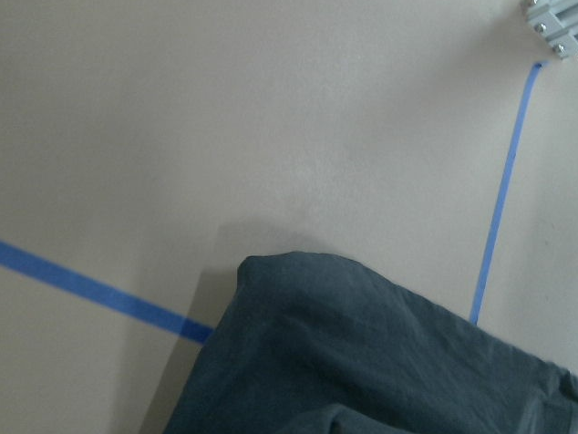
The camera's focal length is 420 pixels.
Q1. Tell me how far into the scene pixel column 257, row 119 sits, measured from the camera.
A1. 265 millimeters

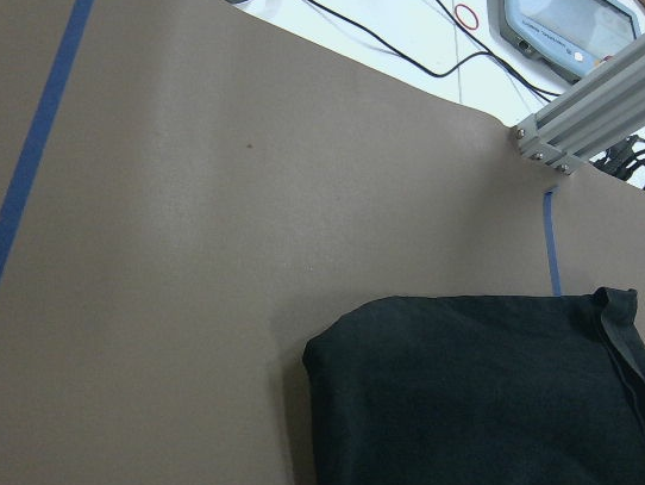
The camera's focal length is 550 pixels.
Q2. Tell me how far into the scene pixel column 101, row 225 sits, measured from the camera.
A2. 300 millimeters

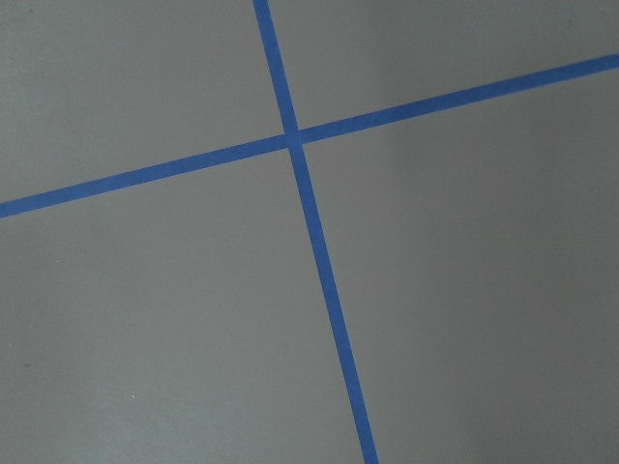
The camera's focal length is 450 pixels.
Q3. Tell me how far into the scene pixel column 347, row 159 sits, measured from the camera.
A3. 312 millimeters

